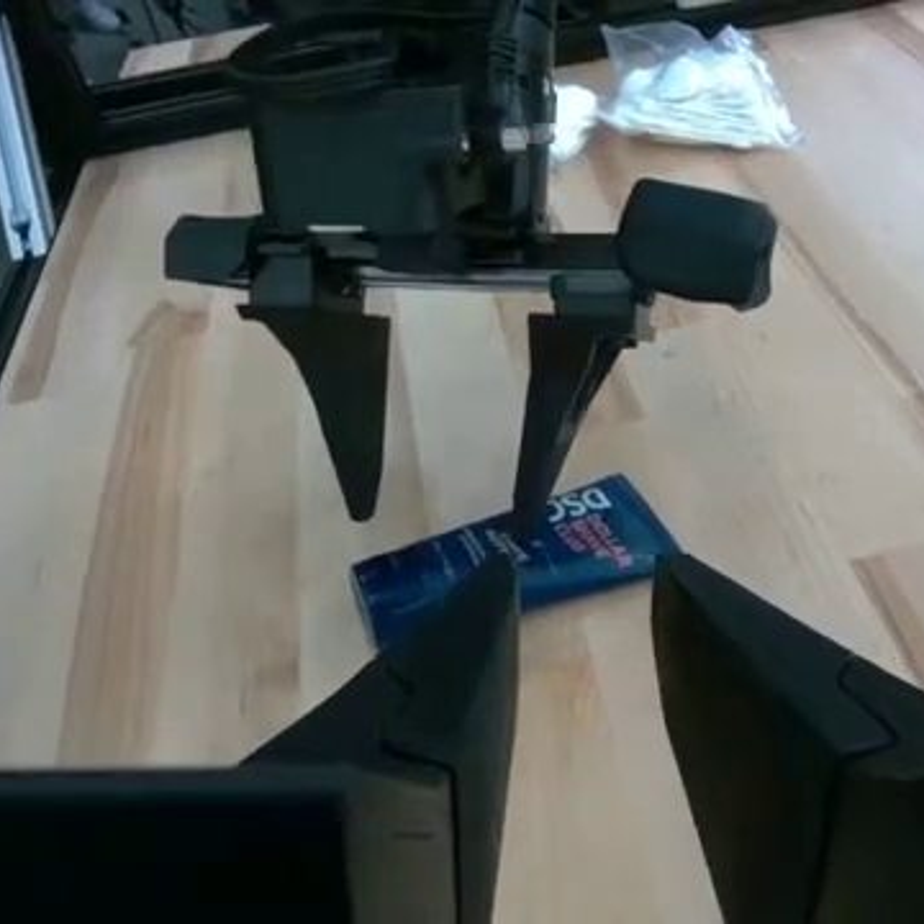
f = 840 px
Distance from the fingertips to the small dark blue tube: 162 millimeters.
